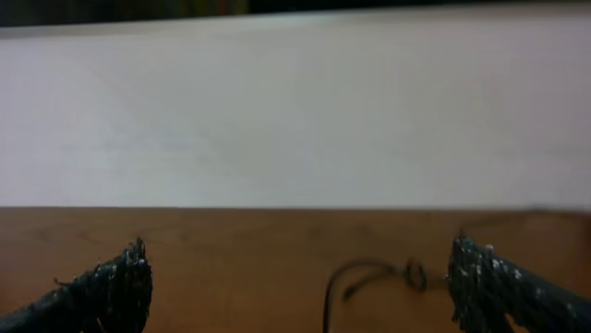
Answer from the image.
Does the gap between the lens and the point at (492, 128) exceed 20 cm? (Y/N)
Y
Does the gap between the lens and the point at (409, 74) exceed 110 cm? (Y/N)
N
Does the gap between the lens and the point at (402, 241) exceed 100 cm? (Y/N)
N
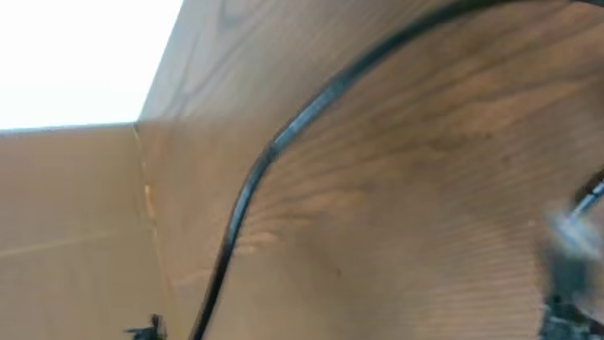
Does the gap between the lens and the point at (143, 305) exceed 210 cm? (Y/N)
N
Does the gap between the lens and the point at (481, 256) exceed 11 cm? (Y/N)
Y
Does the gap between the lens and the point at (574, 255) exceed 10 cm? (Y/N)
Y
